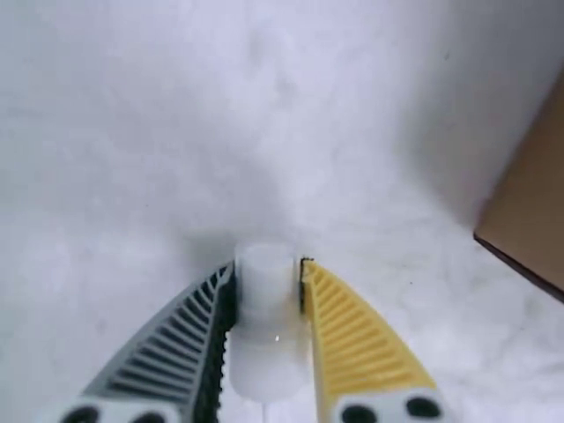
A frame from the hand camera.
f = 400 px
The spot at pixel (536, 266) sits 105 millimeters from the camera.
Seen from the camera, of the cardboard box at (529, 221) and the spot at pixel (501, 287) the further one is the spot at pixel (501, 287).
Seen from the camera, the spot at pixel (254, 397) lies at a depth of 118 millimeters.
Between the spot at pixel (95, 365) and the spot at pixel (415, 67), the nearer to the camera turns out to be the spot at pixel (415, 67).
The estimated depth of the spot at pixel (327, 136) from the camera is 130 millimeters.
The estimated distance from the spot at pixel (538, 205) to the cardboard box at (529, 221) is 5 millimeters.
